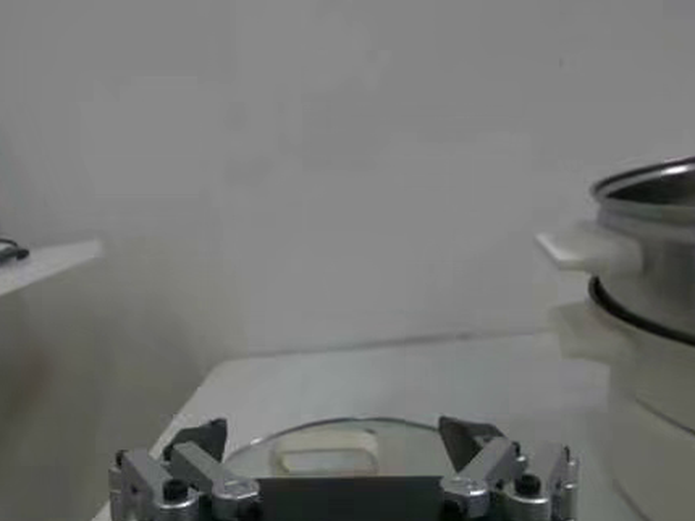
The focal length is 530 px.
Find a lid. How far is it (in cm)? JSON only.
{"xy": [340, 447], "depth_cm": 38.7}
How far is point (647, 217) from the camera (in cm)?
28.7
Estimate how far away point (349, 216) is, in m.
0.698
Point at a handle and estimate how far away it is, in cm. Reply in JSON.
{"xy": [590, 248], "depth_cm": 31.5}
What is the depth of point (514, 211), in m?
0.660
